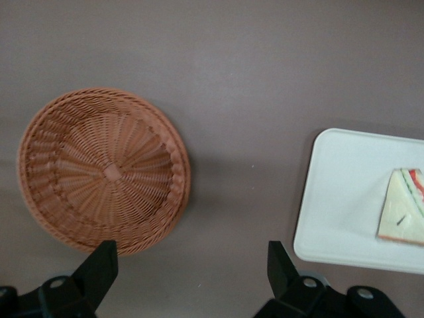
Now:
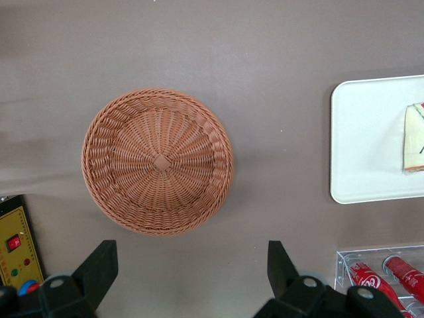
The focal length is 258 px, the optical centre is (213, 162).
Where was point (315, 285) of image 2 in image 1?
on the gripper
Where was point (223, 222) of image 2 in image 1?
[170, 251]
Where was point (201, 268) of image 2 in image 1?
[136, 296]
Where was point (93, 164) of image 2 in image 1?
[32, 158]
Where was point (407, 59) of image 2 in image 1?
[403, 120]
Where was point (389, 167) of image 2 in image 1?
[362, 231]
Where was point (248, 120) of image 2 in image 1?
[219, 146]
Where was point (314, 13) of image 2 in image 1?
[313, 47]
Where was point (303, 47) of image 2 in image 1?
[295, 81]
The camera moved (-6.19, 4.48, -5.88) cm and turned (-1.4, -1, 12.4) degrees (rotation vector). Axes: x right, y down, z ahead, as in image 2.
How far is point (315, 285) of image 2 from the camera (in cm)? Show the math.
Same point in image 1: it moves with the camera, so can't triangulate
Depth ≈ 10.1 cm
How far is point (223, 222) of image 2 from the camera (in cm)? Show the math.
Same point in image 1: (170, 251)
Lens distortion: small
Without the rotation = (170, 251) rotated by (1.4, 1, -12.4) degrees = (194, 250)
Disparity in x = 194 - 223 = -29 px
Pixels from centre = 194 - 213 = -19 px
Depth = (focal length × move right - pixels from centre × move ahead) / disparity = (258 × (-6.19) - (-19) × (-5.88)) / (-29) = (-1597.02 - 111.72) / (-29) = -1708.74 / (-29) = 58.9 cm
